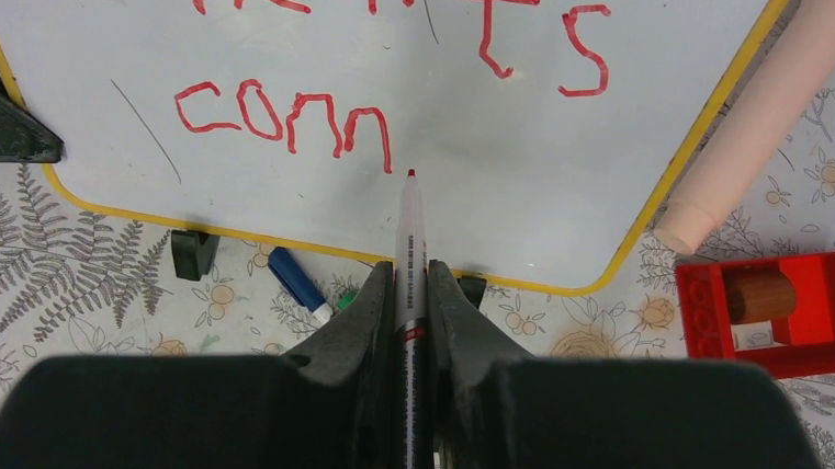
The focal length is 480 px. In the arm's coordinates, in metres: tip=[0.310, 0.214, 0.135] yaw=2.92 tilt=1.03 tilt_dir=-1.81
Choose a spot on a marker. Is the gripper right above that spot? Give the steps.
Marker: at (409, 231)
Spot straight below the gripper: (411, 272)
Gap right in the image ≈ -0.001 m
Gap up in the image ≈ 0.012 m
Image right, in the arm's axes = (cos(yaw), sin(yaw)) = (cos(2.92), sin(2.92)) = (-0.976, 0.220)
Image up, in the arm's axes = (-sin(yaw), cos(yaw)) = (-0.220, -0.976)
Move = gap right × image right + gap up × image up = -0.001 × (-0.976, 0.220) + 0.012 × (-0.220, -0.976) = (-0.002, -0.012) m
New position = tip + move = (0.310, 0.214) + (-0.002, -0.012) = (0.308, 0.202) m
Length of the move = √((-0.002)² + (-0.012)²) = 0.012 m
Lined up (within 0.02 m)? 0.012 < 0.02, so yes
